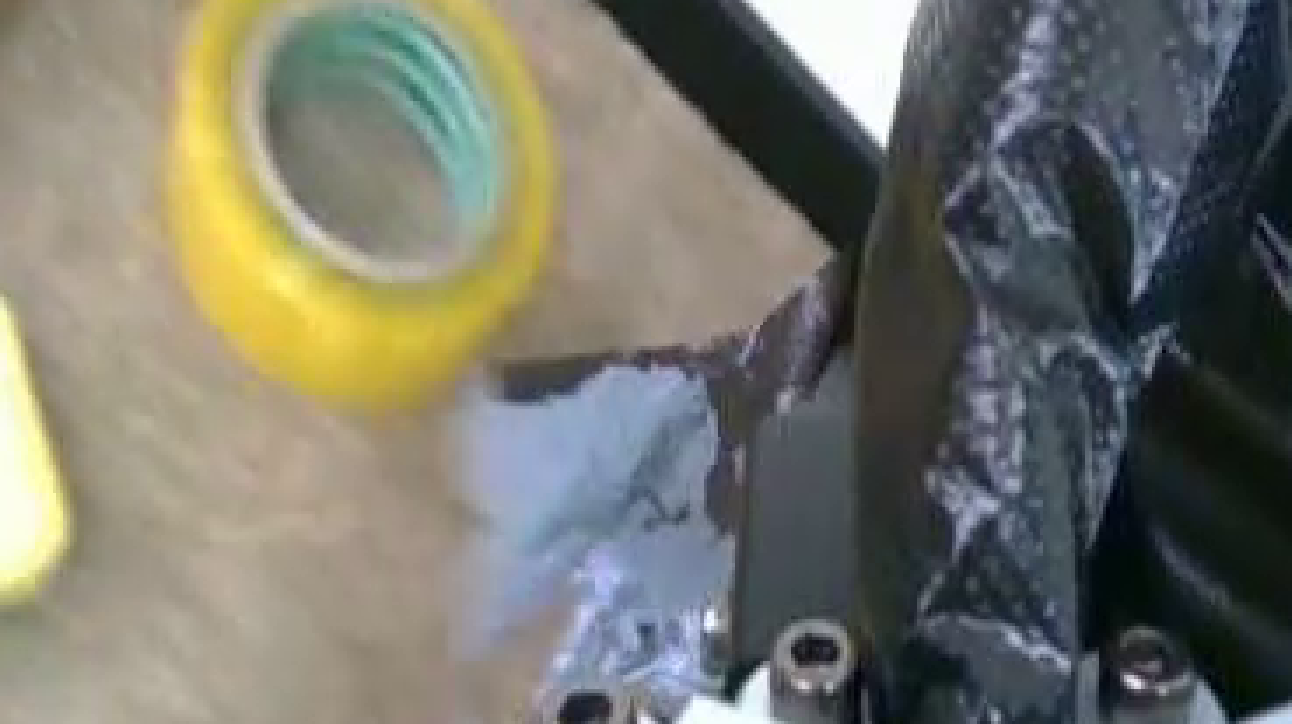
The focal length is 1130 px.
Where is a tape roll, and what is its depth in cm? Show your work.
Pixel: (316, 12)
Endpoints: (173, 146), (556, 189)
Span in pixels = sqrt((556 - 173)^2 + (189 - 146)^2) = 385 px
Actual span ≈ 11.6 cm
Distance from the camera = focal length * actual span / span in pixels = 1130 * 11.6 / 385 = 34.0 cm
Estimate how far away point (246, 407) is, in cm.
36.3
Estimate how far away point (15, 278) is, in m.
0.330
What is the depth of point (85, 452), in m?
0.330
